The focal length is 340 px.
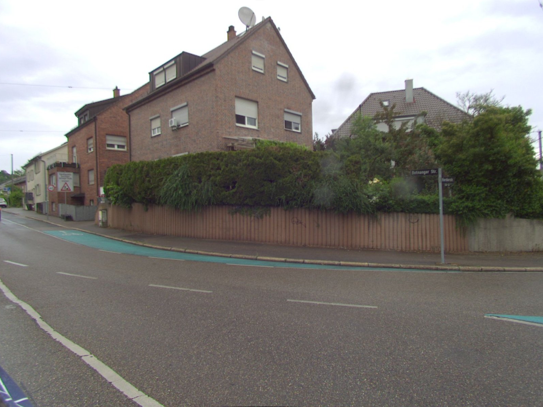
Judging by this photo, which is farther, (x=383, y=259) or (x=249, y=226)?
(x=249, y=226)

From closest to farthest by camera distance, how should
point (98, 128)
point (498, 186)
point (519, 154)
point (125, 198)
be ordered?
point (519, 154) < point (498, 186) < point (125, 198) < point (98, 128)

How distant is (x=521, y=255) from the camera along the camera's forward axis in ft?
45.7

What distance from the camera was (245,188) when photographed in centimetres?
1465

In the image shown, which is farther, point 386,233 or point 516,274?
point 386,233

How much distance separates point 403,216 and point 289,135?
1022 centimetres

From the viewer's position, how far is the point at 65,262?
32.2ft

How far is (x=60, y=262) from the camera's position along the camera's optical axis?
9.89 meters

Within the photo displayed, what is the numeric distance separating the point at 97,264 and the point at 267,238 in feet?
23.6

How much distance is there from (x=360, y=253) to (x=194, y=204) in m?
7.59

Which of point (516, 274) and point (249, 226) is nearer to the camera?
point (516, 274)

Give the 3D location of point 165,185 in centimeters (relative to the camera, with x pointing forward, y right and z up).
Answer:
(1627, -515, 84)

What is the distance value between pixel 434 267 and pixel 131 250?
10.7 m

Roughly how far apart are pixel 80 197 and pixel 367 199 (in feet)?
92.0

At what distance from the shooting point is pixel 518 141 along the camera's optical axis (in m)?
14.1

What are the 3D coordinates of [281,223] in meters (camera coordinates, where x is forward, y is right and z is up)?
(14.79, 0.45, -0.84)

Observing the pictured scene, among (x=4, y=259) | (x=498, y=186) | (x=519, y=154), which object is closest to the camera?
(x=4, y=259)

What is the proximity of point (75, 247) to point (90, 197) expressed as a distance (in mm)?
19301

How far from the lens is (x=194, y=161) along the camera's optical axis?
15.4 meters

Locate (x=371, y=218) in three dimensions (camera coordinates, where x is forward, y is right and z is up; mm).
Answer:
(14346, 4206, -635)

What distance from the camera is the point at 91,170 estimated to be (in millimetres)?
30298

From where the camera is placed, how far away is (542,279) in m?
8.53

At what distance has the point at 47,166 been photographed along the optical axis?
39559 mm
